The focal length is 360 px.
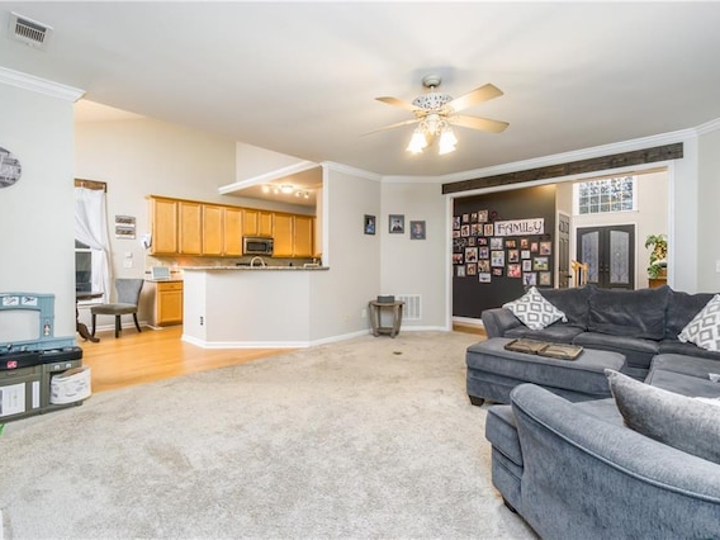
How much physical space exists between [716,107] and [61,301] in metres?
5.92

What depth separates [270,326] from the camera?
4.91 meters

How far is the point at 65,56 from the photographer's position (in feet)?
8.16

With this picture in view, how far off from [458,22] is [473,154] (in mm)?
2768

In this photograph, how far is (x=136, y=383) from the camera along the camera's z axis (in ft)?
11.1

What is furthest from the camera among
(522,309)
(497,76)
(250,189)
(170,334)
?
(250,189)

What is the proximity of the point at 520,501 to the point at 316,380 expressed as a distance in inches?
89.0

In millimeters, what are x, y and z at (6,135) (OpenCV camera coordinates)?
(-2633, -1007, 2707)

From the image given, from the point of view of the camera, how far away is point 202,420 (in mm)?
2601

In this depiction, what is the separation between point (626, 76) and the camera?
2.74 meters

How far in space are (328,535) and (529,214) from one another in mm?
5999

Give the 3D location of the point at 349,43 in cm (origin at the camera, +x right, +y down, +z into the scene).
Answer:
(-7, -144, 232)

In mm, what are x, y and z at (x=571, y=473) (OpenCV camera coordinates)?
(653, 630, 1131)

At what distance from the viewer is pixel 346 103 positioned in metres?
3.17

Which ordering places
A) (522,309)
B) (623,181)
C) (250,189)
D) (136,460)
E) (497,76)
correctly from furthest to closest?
(623,181), (250,189), (522,309), (497,76), (136,460)

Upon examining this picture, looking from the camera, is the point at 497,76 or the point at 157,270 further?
the point at 157,270

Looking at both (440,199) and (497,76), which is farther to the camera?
(440,199)

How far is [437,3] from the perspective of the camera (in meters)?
1.95

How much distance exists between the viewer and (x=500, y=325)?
3.59 meters

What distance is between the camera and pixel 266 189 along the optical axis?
7009mm

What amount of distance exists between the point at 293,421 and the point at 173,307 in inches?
186

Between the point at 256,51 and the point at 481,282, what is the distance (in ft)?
18.1

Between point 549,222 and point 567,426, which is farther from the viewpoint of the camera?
point 549,222
